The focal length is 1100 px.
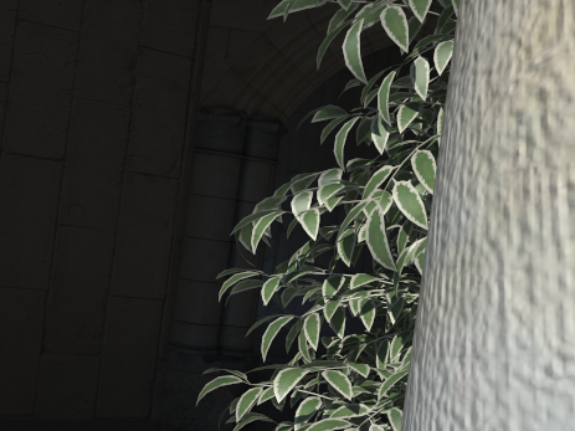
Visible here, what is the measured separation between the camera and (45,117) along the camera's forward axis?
5.83 meters

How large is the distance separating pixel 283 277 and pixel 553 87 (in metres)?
1.35

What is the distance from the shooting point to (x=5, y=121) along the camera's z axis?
5736 millimetres

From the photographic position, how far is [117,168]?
6044 millimetres

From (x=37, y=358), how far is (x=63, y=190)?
2.91 feet

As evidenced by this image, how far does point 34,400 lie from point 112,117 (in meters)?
1.55

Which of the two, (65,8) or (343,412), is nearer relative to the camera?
(343,412)

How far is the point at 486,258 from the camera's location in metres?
0.23

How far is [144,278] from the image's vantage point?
20.2 ft

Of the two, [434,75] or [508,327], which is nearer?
[508,327]

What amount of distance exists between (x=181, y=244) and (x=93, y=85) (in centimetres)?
99

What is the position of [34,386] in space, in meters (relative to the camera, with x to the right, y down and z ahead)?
(-1.32, 0.90, 5.89)

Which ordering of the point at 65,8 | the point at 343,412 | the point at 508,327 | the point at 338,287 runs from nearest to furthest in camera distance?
the point at 508,327
the point at 343,412
the point at 338,287
the point at 65,8

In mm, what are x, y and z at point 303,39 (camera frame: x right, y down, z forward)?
(92, -950, 6003)

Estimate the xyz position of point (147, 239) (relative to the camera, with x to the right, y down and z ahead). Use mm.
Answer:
(-765, 132, 6154)

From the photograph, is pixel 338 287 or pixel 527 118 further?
pixel 338 287

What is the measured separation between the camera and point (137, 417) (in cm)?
619

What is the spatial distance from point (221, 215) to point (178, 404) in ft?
3.44

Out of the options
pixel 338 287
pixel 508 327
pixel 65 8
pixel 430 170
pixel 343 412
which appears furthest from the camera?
pixel 65 8

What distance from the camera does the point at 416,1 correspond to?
123cm

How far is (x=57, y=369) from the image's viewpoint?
5.94 meters

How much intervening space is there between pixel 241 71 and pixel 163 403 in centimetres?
185

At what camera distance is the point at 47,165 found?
5.85m
